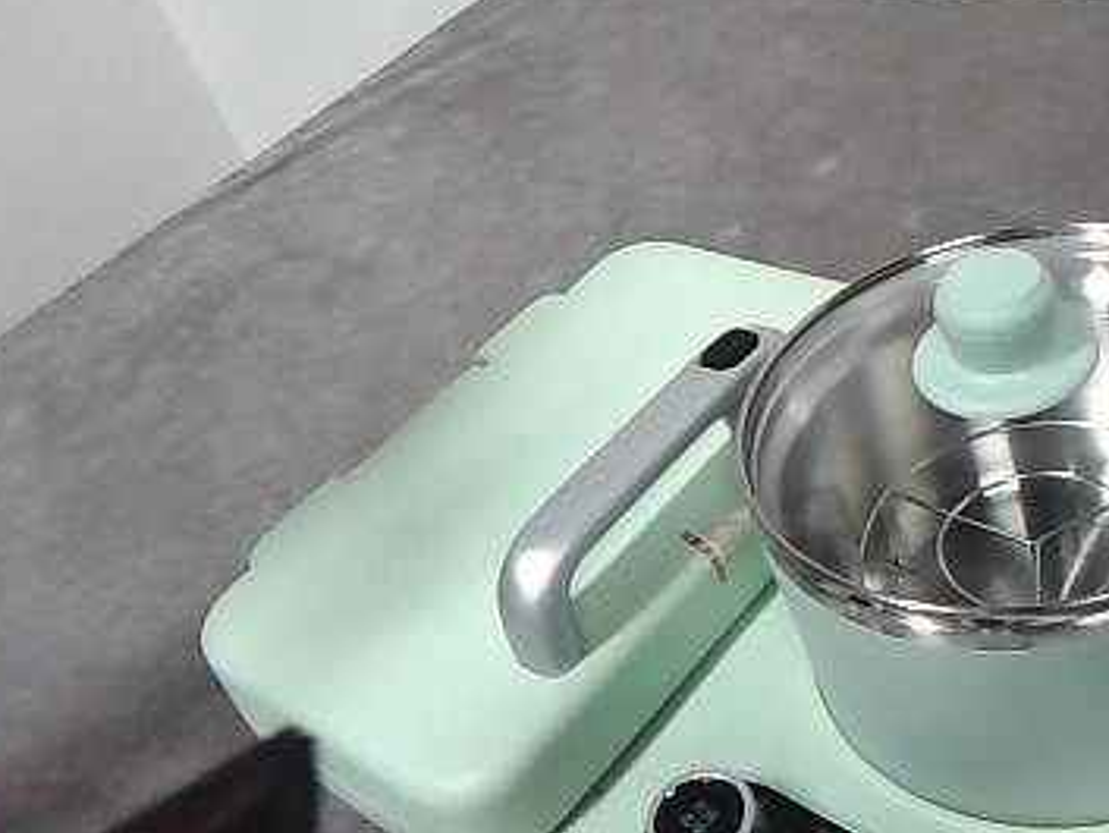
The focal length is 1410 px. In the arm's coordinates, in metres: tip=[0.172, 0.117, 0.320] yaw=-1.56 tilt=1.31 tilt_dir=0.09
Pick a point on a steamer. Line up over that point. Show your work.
Steamer: pixel (1041, 498)
Spot straight below the gripper: below the image
Gap right in the image ≈ 0.036 m
Gap up in the image ≈ 0.224 m
Image right, in the arm's axes = (cos(yaw), sin(yaw)) = (cos(-1.56), sin(-1.56)) = (0.011, -1.000)
Image up, in the arm's axes = (-sin(yaw), cos(yaw)) = (1.000, 0.011)
Move = gap right × image right + gap up × image up = 0.036 × (0.011, -1.000) + 0.224 × (1.000, 0.011) = (0.224, -0.034) m
New position = tip + move = (0.172, 0.117) + (0.224, -0.034) = (0.396, 0.083) m
Length of the move = √(0.224² + (-0.034)²) = 0.227 m
Lined up before the move (within 0.02 m)? 0.227 ≥ 0.02, so no
